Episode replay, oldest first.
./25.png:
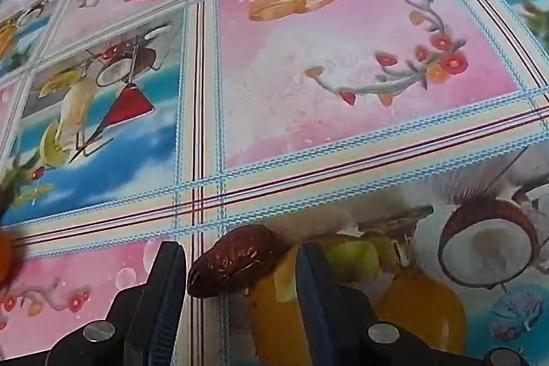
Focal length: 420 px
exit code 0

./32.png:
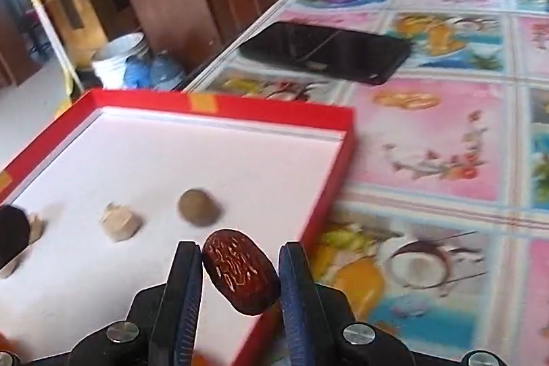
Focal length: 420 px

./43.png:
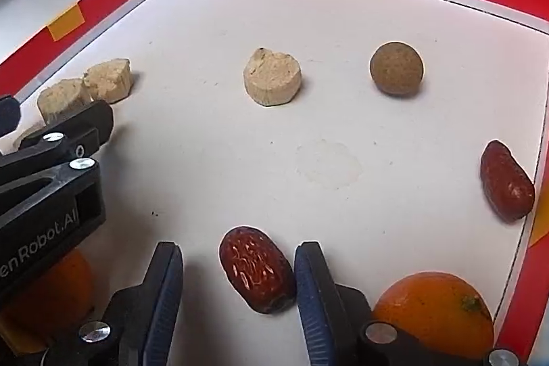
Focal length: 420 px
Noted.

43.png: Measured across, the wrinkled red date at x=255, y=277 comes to 1.8 cm.
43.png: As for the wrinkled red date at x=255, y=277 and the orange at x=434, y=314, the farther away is the wrinkled red date.
